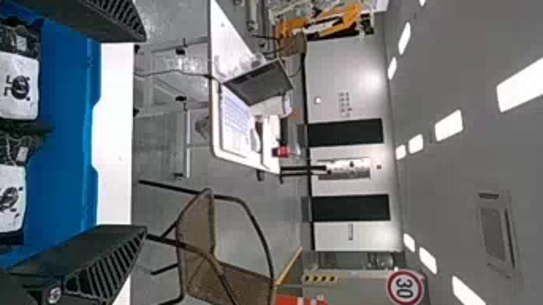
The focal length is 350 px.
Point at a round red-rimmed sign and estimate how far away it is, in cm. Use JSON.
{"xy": [406, 289], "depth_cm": 439.2}
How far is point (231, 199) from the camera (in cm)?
185.2
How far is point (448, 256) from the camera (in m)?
5.558
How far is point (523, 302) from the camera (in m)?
3.316
